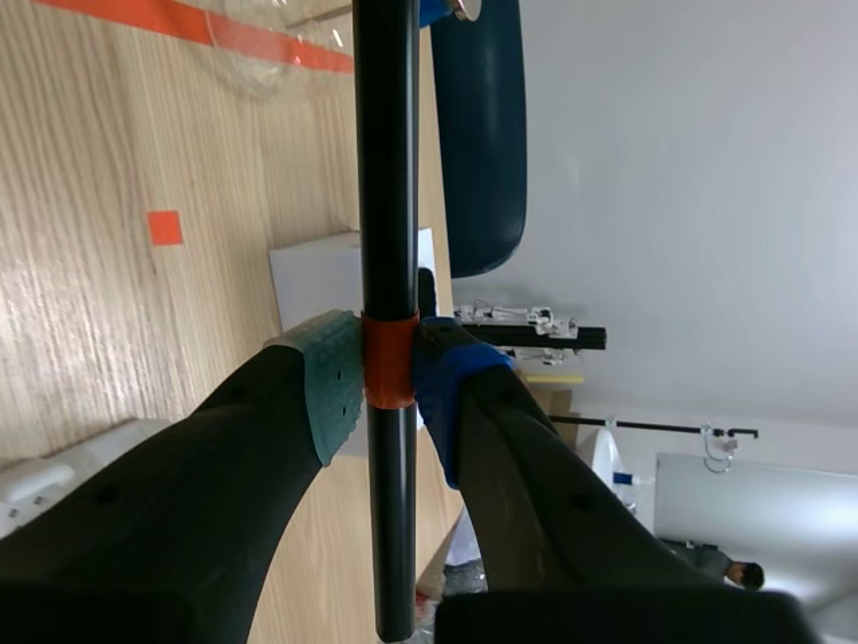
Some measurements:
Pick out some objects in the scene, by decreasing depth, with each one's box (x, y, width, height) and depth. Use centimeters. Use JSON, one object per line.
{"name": "dark blue chair", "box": [432, 0, 95, 278], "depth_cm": 64.1}
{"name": "clear plastic bag", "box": [206, 0, 147, 102], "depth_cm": 37.6}
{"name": "white box", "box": [269, 228, 167, 230], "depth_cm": 35.4}
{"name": "white power strip", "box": [0, 420, 172, 118], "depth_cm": 21.3}
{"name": "black metal pole", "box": [353, 0, 65, 641], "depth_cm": 9.6}

